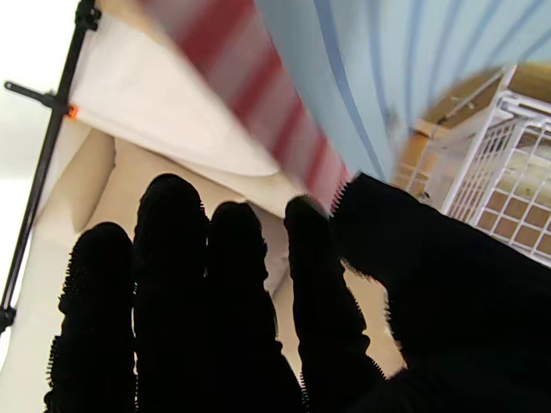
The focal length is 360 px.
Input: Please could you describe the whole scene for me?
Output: A black hand with its fingers extended reaches into the view from the bottom. Above it hang striped fabrics, one red and white and one light blue, with a white wire basket on the right. A black pole with a small orange part near it runs along the left side, next to pale surfaces.
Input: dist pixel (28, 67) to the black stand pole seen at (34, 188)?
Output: 202 mm.
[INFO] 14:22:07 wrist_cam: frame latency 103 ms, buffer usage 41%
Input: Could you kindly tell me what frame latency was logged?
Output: 103 ms
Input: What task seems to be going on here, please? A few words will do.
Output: Handling striped cloth or laundry
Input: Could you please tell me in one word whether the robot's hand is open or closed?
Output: Open
